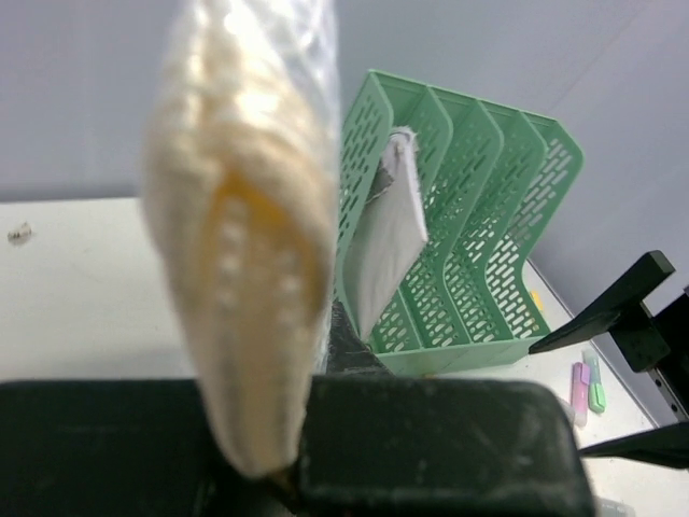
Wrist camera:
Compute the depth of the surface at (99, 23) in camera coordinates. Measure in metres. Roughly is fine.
around 0.40 m

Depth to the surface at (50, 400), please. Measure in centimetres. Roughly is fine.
around 3 cm

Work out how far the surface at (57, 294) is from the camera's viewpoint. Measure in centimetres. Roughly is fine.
around 46 cm

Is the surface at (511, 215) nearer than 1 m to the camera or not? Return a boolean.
true

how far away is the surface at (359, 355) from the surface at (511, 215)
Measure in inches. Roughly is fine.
around 22 in

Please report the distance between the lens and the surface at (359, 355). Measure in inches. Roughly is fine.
around 4 in

